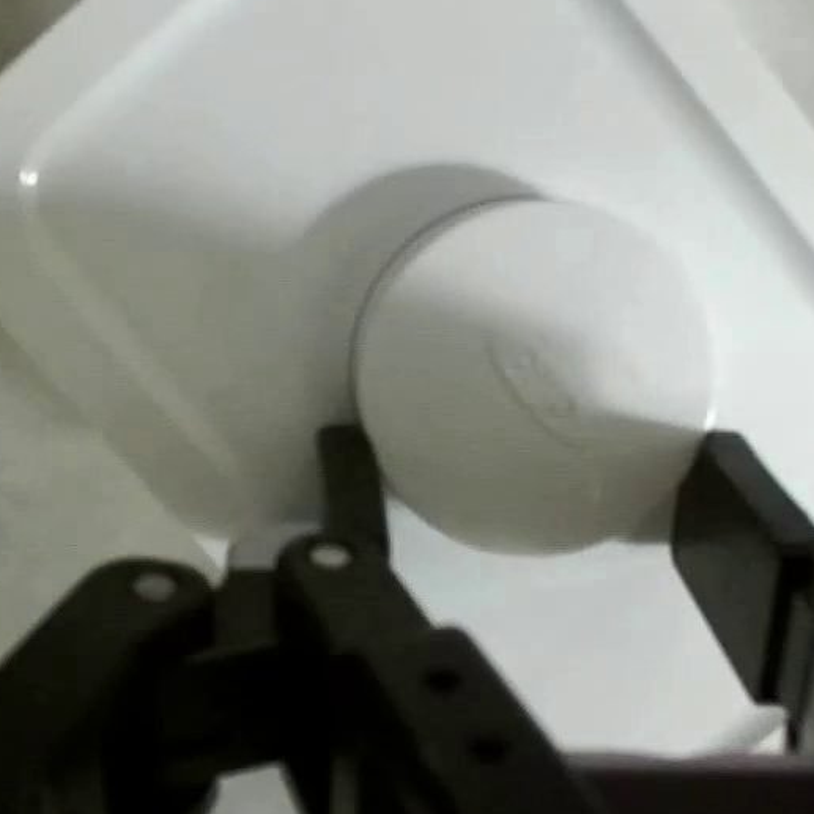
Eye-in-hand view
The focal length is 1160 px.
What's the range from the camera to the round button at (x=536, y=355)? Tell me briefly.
The camera is separated from the round button at (x=536, y=355) by 6.4 inches.
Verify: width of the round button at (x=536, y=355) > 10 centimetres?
No
